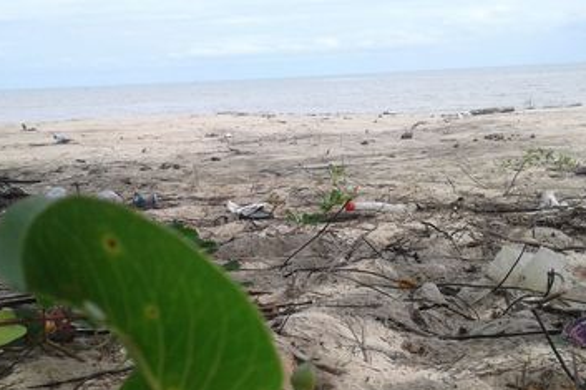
length estimate for the small green plant at (543, 160) (metres) = 0.29
which farther the beach debris at (530, 269) or the twig at (83, 377) = beach debris
distance between the twig at (83, 377) and the beach debris at (530, 269) (metres) = 0.97
